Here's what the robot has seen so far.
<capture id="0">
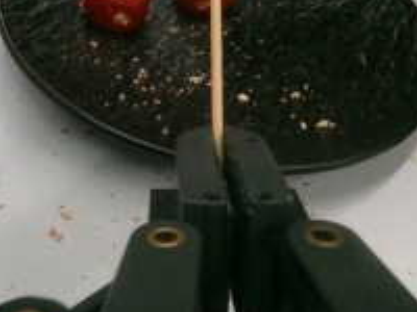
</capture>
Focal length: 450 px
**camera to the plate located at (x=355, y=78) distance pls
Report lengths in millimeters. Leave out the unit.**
213

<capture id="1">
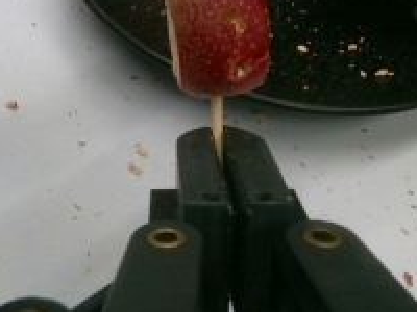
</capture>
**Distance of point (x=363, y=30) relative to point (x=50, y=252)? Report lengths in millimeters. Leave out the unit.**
172

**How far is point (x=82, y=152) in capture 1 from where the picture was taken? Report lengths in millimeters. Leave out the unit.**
162

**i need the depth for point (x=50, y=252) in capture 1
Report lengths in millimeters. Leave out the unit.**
140

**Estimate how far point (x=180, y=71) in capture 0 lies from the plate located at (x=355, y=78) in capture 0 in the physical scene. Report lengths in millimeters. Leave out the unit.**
81

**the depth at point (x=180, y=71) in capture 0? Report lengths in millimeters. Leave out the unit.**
196

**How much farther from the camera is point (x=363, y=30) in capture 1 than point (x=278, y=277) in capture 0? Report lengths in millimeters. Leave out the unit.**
141

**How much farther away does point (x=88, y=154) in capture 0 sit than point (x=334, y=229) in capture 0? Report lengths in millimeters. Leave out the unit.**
98

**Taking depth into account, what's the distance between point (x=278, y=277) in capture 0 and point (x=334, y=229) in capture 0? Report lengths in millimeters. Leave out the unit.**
13

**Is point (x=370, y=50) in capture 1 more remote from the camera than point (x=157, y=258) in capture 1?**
yes

